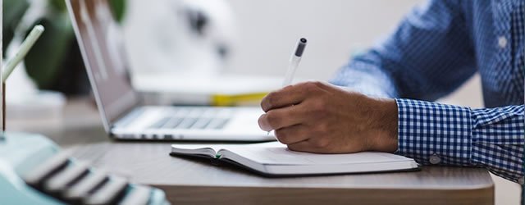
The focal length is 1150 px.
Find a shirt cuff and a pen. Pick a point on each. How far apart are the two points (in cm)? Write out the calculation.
Shirt cuff: pixel (434, 132), depth ≈ 127.8 cm
Pen: pixel (294, 62), depth ≈ 133.1 cm
Offset in the image plane ≈ 17.3 cm
Depth offset = 133.1 - 127.8 = 5.3 cm
Distance = sqrt(offset in the image plane^2 + depth offset^2) = sqrt(17.3^2 + 5.3^2) = 18.1 cm
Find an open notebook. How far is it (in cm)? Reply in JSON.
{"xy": [294, 159], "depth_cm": 120.0}
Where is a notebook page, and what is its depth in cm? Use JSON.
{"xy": [306, 158], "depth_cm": 121.3}
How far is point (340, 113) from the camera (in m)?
1.26
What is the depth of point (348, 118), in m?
1.27
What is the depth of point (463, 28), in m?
1.86
